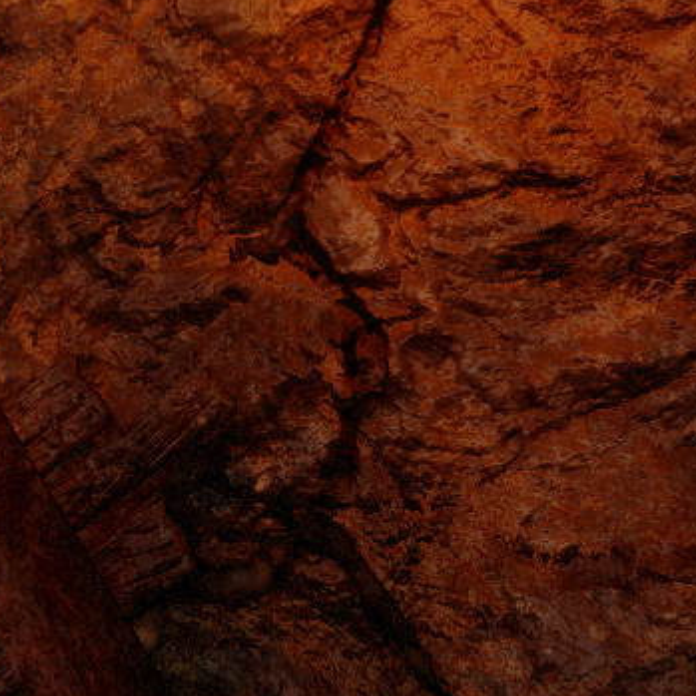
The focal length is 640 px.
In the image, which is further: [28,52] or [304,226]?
[28,52]

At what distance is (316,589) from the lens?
2.11 meters

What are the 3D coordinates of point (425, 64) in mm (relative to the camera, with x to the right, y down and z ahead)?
(208, -759, 1626)

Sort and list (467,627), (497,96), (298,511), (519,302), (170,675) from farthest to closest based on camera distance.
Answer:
(170,675), (298,511), (467,627), (519,302), (497,96)

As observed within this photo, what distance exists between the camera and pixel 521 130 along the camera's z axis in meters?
1.60

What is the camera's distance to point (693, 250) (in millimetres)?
1743

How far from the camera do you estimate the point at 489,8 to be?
153 cm

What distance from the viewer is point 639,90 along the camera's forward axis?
1.61 metres

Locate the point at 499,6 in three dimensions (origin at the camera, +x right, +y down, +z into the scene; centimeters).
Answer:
(38, -86, 152)

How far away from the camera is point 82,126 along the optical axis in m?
2.03

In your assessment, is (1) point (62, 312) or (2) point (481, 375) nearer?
(2) point (481, 375)

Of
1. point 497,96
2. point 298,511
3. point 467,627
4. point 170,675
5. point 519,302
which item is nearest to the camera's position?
point 497,96

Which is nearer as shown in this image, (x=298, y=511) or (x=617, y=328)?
(x=617, y=328)

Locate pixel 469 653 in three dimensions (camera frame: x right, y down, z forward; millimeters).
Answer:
(315, 795, 1918)

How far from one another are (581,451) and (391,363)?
0.56 metres

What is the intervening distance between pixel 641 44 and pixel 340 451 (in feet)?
4.52

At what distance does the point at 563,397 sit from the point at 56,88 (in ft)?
6.26

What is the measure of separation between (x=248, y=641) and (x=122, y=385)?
0.96 m

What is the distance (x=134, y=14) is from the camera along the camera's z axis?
1944 mm

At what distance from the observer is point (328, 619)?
2119 mm

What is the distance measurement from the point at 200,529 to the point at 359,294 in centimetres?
96

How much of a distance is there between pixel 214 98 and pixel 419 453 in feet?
4.05

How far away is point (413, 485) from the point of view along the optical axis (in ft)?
6.34
